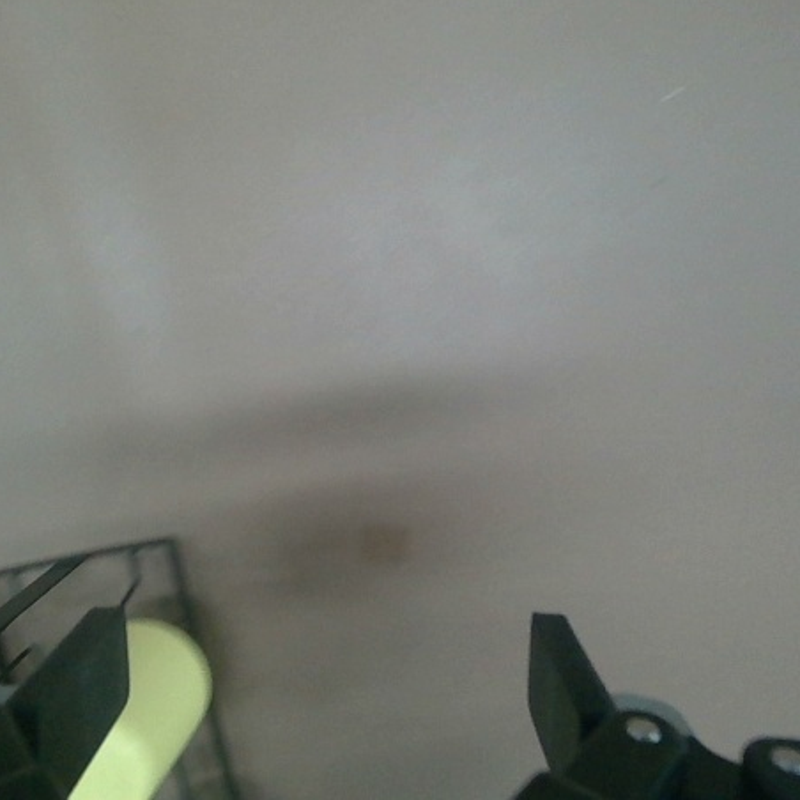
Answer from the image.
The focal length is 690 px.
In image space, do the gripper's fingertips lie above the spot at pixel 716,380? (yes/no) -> no
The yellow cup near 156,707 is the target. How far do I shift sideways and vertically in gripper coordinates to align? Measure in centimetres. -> 8.3 centimetres left; 9.4 centimetres down
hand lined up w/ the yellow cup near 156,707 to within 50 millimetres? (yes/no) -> no
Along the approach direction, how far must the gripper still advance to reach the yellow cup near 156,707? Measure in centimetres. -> 11.5 centimetres
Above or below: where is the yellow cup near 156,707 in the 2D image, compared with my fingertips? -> below
